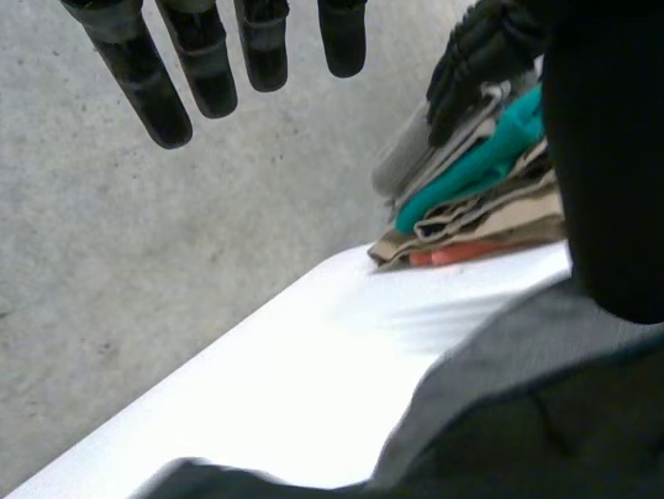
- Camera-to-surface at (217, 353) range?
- 65.1 cm.
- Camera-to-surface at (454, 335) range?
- 38.2 cm.
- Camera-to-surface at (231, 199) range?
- 80.2 cm.
